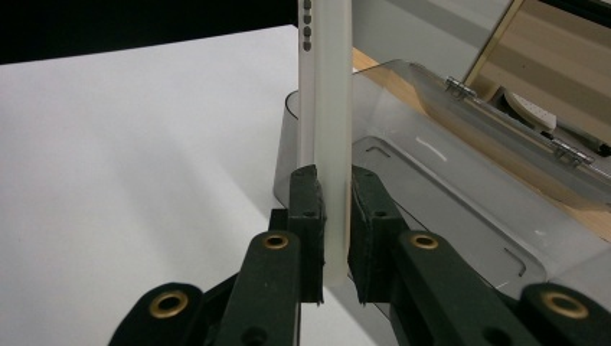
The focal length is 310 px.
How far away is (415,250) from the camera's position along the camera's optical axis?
2.50 inches

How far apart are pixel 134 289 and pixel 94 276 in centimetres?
3.0

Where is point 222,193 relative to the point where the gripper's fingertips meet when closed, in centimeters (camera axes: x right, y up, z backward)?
(-8.3, -1.3, -16.9)

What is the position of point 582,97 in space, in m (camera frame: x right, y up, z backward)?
(0.967, 0.261, -1.082)

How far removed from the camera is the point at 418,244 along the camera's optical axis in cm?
6.6

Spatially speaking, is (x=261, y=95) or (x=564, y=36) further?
(x=564, y=36)

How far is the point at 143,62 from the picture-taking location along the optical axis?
40.0 cm

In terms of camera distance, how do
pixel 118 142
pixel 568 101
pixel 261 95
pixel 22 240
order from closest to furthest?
pixel 22 240
pixel 118 142
pixel 261 95
pixel 568 101

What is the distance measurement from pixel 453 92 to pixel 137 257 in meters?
0.304

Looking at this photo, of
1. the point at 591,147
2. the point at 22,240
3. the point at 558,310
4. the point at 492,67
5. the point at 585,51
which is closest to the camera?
the point at 558,310

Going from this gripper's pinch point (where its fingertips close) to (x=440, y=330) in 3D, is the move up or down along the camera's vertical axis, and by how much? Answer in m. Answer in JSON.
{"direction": "down", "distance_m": 0.018}

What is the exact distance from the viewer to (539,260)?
11.54 inches

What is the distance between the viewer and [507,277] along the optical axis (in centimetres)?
27.4

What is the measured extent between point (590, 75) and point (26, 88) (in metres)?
1.464

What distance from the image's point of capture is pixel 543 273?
11.16 inches

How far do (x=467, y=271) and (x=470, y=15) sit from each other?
144.7cm

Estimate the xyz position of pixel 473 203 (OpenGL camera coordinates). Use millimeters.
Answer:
(178, -33, -330)

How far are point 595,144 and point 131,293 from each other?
7.154ft

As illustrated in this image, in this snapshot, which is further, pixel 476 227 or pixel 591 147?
pixel 591 147

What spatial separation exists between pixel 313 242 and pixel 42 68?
0.438m

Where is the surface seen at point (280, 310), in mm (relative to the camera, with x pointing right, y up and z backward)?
(-4, -22, -51)

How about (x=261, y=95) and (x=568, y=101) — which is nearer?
(x=261, y=95)

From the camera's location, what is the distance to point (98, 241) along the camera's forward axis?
0.756 ft

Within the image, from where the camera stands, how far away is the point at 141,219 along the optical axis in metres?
0.249

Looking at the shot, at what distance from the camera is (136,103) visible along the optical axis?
344mm

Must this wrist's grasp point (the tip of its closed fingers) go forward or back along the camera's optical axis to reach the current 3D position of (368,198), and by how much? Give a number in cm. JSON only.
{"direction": "back", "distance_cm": 3.5}

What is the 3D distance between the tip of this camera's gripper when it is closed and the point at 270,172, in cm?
20.2
